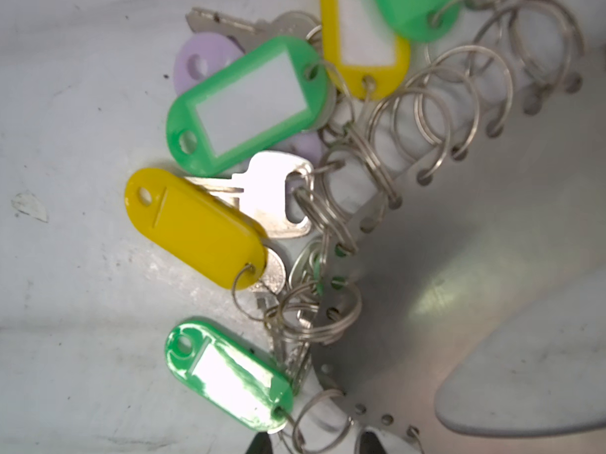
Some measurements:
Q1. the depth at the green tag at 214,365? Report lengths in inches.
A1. 5 in.

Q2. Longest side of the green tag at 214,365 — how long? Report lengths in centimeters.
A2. 5 cm.

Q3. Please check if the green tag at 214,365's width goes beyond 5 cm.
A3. No.

